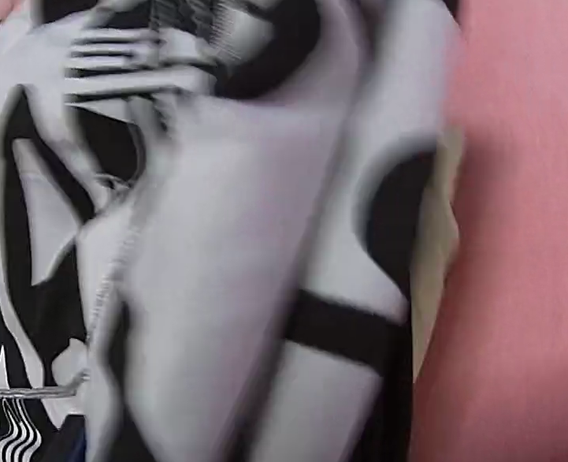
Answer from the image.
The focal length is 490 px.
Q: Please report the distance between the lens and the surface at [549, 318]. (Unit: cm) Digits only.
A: 12.7
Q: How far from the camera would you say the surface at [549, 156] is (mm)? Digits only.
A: 147
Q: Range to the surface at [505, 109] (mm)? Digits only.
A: 163
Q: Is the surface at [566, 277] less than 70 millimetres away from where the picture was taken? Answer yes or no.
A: No
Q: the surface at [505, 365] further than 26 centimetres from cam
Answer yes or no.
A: No
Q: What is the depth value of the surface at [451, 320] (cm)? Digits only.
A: 14.4
